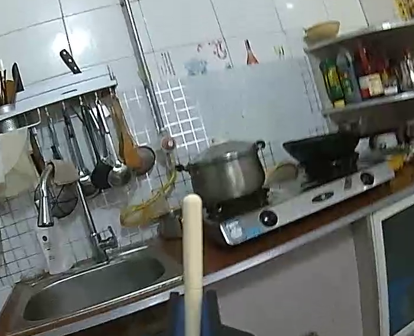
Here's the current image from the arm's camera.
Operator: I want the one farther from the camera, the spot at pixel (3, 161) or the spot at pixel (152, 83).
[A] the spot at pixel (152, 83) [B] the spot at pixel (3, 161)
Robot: A
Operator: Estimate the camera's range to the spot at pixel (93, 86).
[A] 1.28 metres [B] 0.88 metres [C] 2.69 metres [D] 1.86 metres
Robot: A
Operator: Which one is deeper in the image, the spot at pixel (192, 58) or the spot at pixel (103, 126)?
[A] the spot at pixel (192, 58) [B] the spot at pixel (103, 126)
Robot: A
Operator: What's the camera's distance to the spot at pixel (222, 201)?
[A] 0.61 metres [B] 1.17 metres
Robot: B
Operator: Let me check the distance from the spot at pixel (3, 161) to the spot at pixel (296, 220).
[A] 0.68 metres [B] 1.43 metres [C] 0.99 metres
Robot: C
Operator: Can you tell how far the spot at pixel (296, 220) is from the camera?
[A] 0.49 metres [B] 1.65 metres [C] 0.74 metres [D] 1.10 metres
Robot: D
